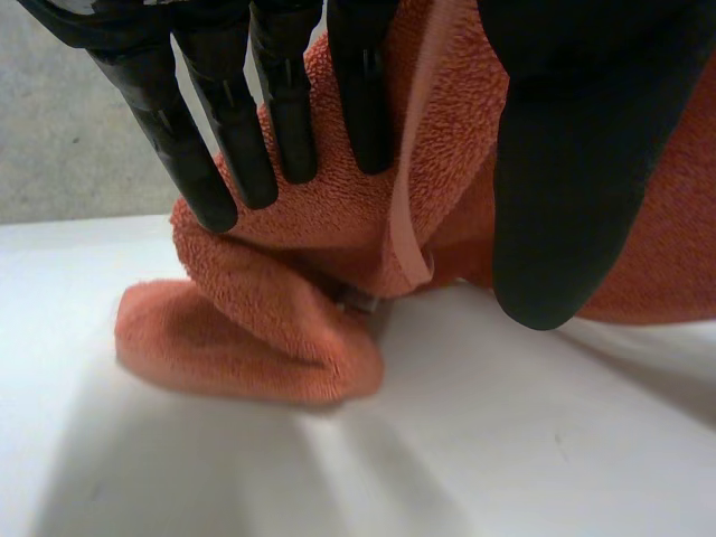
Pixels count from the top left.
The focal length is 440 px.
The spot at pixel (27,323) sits 273 millimeters from the camera.
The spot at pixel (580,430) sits 221 millimeters from the camera.
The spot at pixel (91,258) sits 402 millimeters from the camera.
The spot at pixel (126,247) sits 443 millimeters from the camera.
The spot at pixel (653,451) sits 214 millimeters from the camera.
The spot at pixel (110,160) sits 566 millimeters from the camera.
